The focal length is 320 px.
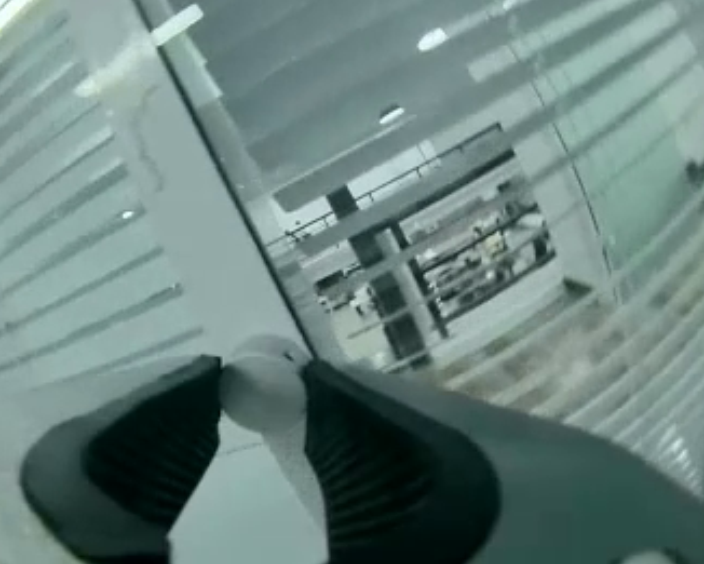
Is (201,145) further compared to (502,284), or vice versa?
(502,284)

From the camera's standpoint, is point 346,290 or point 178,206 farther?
point 346,290

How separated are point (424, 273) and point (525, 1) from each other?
0.14 metres

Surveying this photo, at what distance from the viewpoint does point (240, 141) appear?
11.0 cm

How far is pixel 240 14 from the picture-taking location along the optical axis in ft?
0.32

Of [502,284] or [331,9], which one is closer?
[331,9]

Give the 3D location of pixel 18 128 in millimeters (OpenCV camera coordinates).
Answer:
(-182, -76, 104)

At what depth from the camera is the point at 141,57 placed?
8.4 cm

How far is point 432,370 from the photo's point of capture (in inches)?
5.68

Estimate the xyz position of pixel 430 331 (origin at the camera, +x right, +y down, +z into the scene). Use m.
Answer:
(0.033, 0.021, 0.141)

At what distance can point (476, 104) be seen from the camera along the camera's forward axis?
0.12 meters

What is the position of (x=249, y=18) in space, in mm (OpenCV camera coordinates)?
(-37, -107, 100)

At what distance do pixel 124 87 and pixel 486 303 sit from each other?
17.1 centimetres

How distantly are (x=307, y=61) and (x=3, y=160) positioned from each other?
0.601 feet

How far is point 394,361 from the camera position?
14.1 cm

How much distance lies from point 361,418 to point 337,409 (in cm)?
1.2

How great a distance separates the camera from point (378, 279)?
134mm

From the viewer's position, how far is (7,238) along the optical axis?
12.0 centimetres

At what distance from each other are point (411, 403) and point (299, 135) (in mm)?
98

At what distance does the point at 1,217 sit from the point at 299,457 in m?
0.20

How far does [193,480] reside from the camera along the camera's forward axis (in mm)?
85
